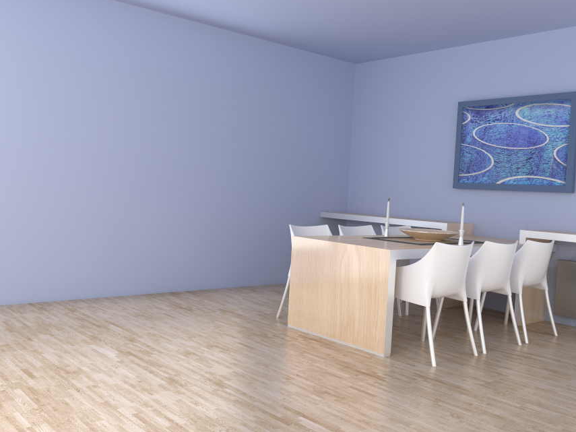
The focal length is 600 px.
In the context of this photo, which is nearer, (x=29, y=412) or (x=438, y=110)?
(x=29, y=412)

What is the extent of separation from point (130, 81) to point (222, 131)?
110 cm

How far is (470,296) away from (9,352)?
10.2 ft

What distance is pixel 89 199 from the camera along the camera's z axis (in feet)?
17.7

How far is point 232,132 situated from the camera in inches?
249

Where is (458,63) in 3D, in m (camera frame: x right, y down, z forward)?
(1.80, -1.61, 6.28)

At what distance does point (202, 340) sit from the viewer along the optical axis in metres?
4.17

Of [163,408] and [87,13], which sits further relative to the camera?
[87,13]

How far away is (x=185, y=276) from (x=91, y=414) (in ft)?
10.9

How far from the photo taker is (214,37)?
20.0 ft

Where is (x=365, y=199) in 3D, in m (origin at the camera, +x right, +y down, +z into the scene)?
(0.95, -0.20, 7.27)

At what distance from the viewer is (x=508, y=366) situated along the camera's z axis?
153 inches

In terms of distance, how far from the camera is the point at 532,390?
11.2 feet

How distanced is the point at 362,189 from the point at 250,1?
9.51ft

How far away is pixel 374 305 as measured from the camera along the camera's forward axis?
403cm

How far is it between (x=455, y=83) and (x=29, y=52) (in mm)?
4130

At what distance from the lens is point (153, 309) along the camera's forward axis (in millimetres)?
5137

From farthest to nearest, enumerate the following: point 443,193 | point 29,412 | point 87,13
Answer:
point 443,193, point 87,13, point 29,412

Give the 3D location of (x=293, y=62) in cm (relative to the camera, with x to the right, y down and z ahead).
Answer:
(6, -175, 679)

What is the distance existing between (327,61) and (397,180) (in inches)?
65.5

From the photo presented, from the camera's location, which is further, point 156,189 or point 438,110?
point 438,110

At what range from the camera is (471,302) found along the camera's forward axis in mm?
4799

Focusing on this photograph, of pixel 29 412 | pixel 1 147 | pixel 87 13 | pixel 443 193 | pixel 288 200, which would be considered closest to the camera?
pixel 29 412
